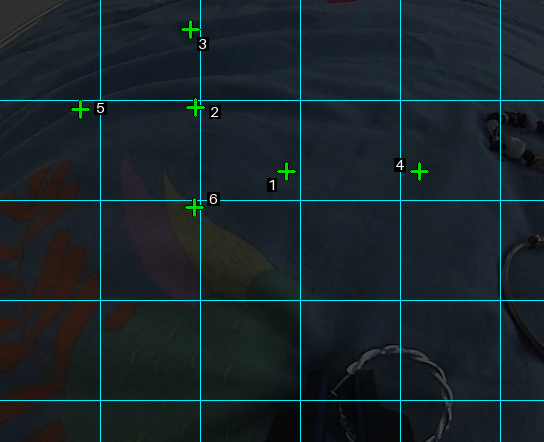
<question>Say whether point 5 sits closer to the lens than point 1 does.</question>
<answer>no</answer>
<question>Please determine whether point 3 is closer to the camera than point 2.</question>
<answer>no</answer>
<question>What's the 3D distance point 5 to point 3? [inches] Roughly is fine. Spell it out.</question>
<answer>four inches</answer>
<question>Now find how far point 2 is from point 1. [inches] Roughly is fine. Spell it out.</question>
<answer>three inches</answer>
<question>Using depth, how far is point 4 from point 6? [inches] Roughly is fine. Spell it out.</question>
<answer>four inches</answer>
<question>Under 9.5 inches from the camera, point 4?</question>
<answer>yes</answer>
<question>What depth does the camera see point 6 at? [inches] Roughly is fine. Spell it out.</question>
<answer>six inches</answer>
